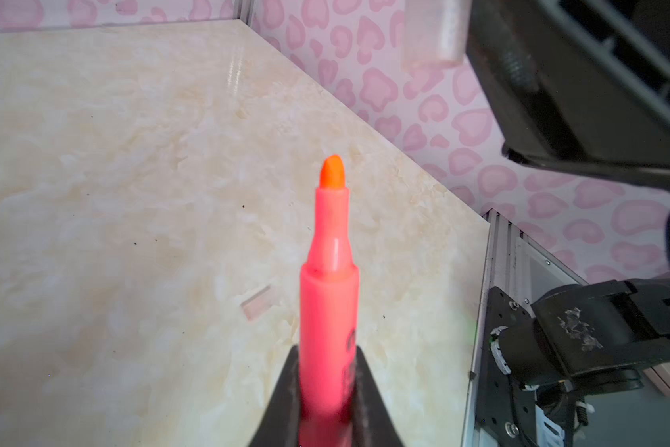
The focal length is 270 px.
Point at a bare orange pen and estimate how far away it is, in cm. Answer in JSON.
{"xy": [324, 351], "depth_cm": 6.1}
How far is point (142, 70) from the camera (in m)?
0.40
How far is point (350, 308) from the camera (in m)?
0.06
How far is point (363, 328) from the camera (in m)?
0.30
